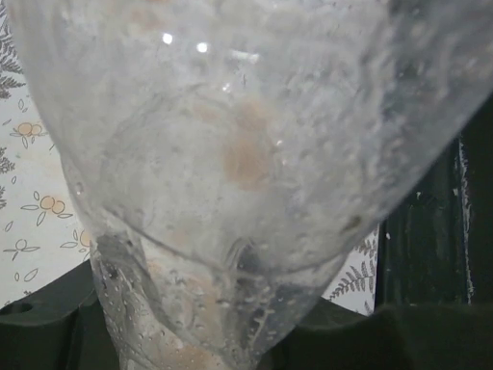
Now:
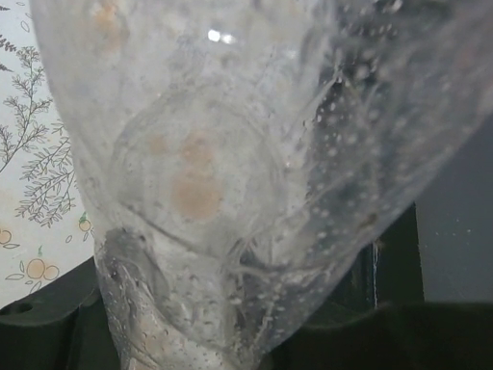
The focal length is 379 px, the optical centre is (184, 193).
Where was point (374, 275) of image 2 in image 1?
[464, 243]
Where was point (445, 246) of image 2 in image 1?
out of view
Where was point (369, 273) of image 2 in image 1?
[458, 241]
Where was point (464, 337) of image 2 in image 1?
on the gripper
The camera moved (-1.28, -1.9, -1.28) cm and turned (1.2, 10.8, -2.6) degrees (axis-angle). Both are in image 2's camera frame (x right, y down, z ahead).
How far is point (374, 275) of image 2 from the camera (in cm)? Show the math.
In image 1: (464, 243)
Lens distortion: too large to triangulate
Depth by eye ≈ 33.3 cm
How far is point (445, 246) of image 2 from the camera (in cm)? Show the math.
In image 1: out of view, so can't triangulate
Depth by eye ≈ 38.1 cm
